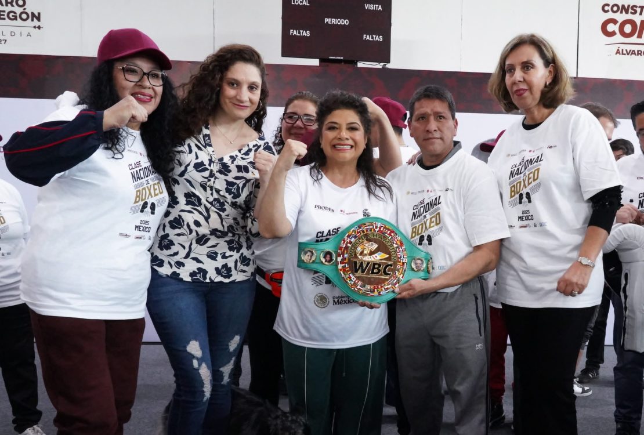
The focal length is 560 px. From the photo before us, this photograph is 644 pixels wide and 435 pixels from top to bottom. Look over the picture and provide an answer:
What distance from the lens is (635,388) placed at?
2693mm

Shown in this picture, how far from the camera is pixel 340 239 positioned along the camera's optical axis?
79.7 inches

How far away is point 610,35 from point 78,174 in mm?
5414

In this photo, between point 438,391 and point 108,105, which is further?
point 438,391

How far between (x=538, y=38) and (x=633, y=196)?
3.89 ft

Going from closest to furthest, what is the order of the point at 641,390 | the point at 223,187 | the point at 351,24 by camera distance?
the point at 223,187
the point at 641,390
the point at 351,24

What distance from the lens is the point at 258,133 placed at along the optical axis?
2271 mm

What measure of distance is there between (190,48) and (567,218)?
4.12 m

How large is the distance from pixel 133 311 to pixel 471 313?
4.07ft

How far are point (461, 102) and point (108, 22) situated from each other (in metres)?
3.33

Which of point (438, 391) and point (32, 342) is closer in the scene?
point (438, 391)

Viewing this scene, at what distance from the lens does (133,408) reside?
3.43 m

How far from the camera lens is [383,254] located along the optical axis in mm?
2068

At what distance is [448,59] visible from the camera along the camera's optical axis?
5.38 m

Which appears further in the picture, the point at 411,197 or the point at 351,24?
the point at 351,24

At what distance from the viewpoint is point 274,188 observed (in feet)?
6.43

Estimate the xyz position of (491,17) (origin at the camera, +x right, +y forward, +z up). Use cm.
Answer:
(163, 539, 193)

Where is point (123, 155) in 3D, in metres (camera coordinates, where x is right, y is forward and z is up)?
(-0.64, 1.81, 0.20)

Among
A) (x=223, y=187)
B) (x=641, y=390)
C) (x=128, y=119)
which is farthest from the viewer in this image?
(x=641, y=390)

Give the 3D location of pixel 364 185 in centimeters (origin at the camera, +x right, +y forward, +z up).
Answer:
(16, 219, 13)

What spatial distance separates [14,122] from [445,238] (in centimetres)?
428

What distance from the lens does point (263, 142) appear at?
7.17ft

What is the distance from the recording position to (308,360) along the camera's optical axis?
2.06 metres
